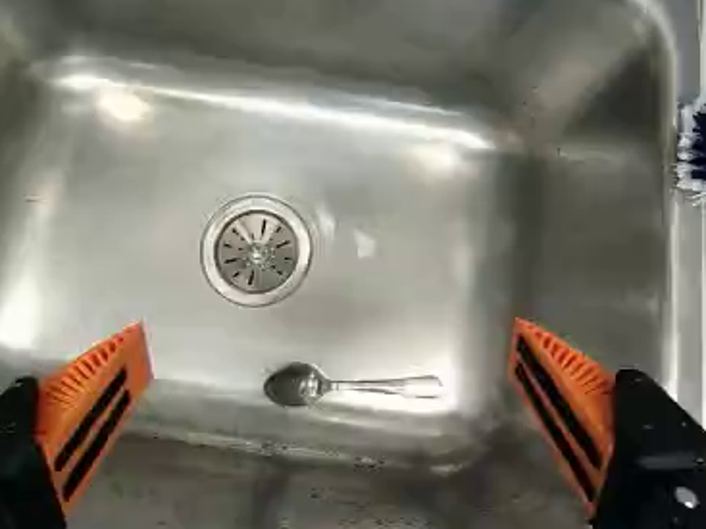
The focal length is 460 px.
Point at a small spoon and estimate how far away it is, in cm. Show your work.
Position in the image: (297, 383)
Opposite edges: (264, 385), (441, 385)
Apparent span = 441 - 264 = 177 px
Real span: about 16.6 cm
Depth = focal length * real span / apparent span = 460 * 16.6 / 177 = 43.1 cm
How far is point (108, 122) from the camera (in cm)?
47.2
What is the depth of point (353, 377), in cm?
43.4
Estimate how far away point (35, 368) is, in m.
0.423
